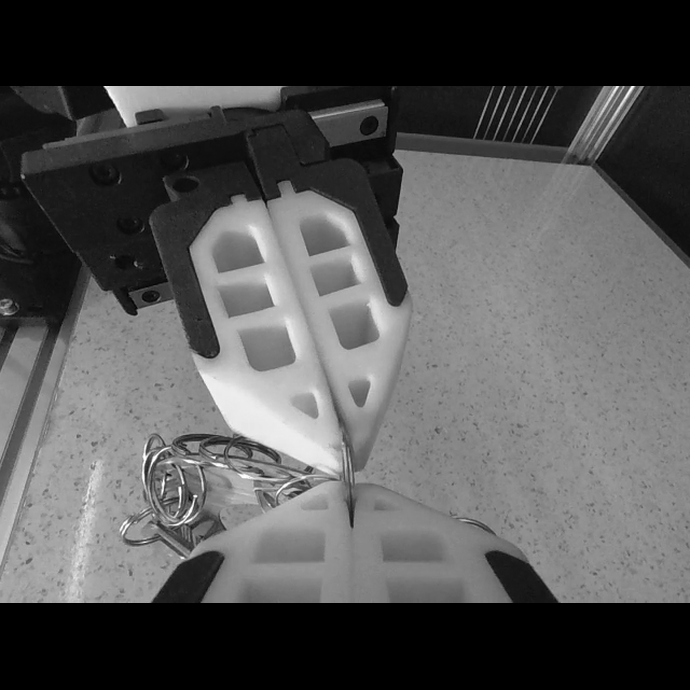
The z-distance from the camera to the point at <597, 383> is 391 mm.
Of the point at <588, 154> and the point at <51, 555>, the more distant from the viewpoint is the point at <588, 154>.
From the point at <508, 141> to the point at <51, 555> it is 826 mm.
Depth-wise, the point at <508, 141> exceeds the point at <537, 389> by 358 mm.
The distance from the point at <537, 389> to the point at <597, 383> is 66 mm.
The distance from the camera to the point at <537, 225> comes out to 553 mm.
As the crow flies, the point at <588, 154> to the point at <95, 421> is 855 mm.
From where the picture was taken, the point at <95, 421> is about 292 mm away.
